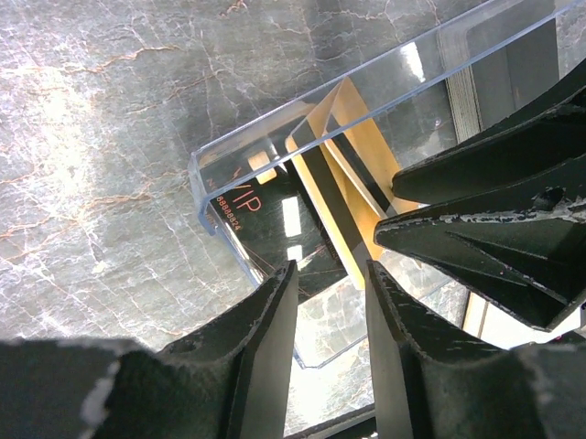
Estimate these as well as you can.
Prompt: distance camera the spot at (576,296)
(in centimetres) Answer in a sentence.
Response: The spot at (576,296) is at a depth of 12.5 centimetres.

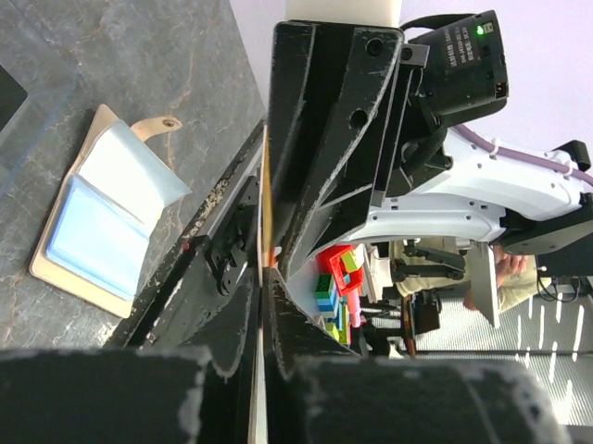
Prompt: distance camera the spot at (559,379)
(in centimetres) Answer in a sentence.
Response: The spot at (559,379) is at a depth of 432.0 centimetres.

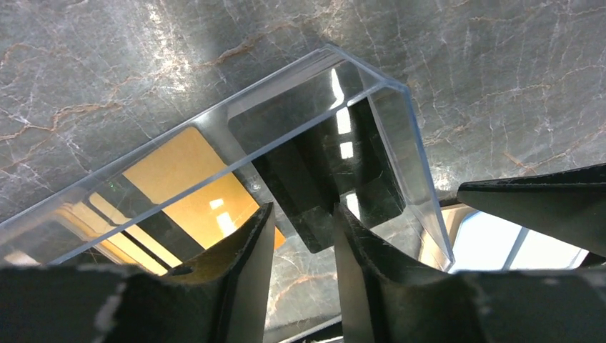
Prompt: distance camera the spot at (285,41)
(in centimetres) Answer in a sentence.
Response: The spot at (285,41) is at a depth of 13.0 centimetres.

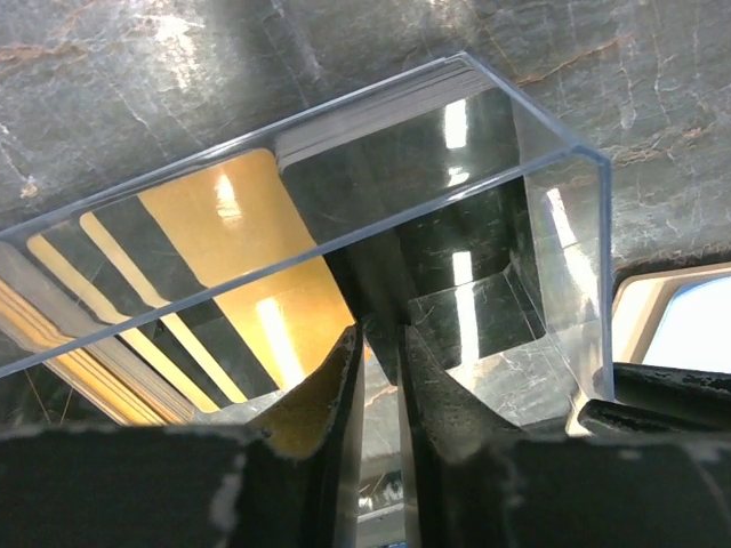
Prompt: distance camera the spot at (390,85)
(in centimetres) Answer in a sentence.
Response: The spot at (390,85) is at a depth of 12.7 centimetres.

